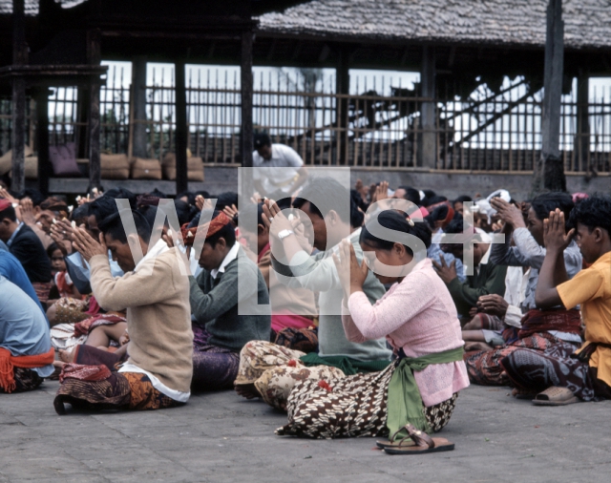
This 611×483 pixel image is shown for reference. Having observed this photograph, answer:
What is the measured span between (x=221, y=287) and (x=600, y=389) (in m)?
2.65

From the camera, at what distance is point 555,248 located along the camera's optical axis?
579 cm

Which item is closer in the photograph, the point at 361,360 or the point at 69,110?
the point at 361,360

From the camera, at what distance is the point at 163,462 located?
4.30 m

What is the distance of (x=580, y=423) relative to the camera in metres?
5.22

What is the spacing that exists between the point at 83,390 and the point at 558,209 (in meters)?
3.25

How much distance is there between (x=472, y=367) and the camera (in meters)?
6.86

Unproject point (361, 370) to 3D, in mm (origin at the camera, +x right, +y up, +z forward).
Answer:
(357, -827, 5637)

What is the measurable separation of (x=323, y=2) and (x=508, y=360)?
34.4 feet

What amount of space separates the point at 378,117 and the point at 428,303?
1116 cm

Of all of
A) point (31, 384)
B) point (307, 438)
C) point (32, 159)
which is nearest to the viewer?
point (307, 438)

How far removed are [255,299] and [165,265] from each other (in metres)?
1.01

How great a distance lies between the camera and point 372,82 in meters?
15.9

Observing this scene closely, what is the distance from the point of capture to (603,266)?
554cm

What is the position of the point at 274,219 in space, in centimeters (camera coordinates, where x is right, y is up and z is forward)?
(-19, 14, 550)

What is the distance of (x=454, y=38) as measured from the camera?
14922 millimetres

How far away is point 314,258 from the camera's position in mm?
5789

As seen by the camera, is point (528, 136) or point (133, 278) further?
point (528, 136)

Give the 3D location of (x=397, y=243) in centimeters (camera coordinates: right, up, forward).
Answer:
(49, -1, 473)

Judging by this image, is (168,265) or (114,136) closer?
(168,265)

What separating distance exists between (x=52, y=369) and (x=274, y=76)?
943 cm

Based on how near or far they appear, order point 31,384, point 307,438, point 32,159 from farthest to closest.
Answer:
point 32,159 > point 31,384 > point 307,438

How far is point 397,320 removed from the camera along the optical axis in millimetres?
4625
